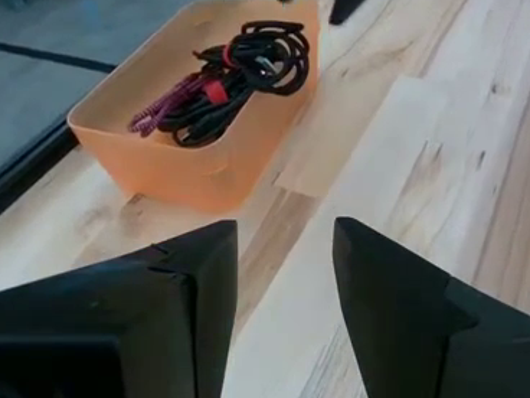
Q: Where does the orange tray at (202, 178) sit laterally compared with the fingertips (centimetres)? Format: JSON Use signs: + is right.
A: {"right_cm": -3.5}
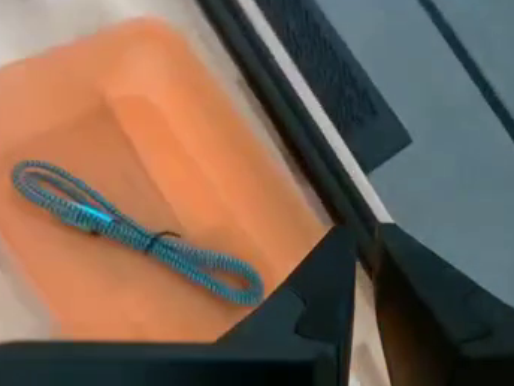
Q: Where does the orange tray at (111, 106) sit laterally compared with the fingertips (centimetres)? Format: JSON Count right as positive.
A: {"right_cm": -13.5}
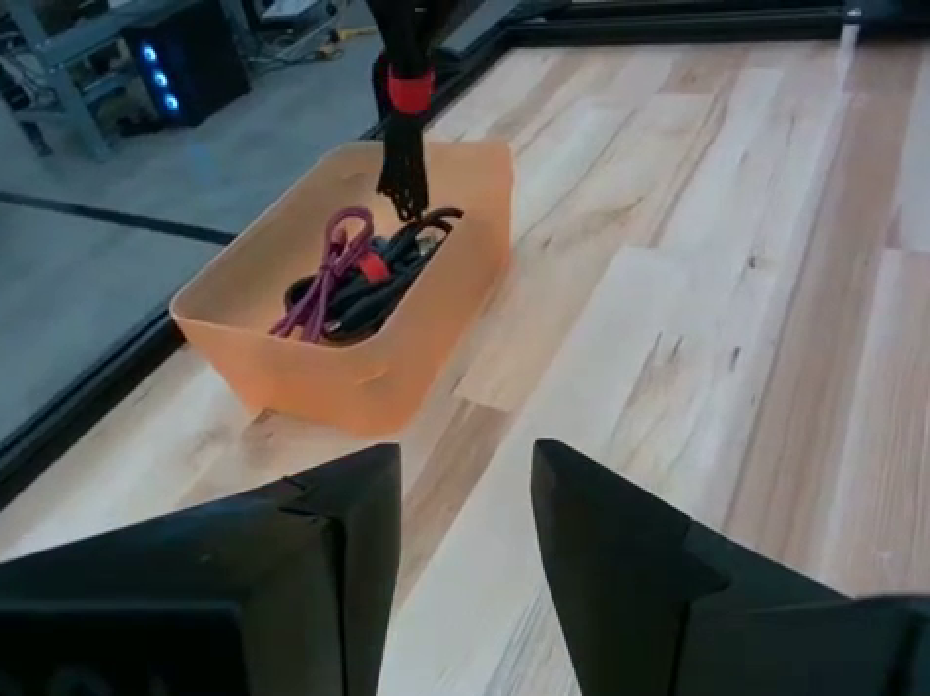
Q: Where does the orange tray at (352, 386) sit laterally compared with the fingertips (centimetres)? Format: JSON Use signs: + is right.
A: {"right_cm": -3.5}
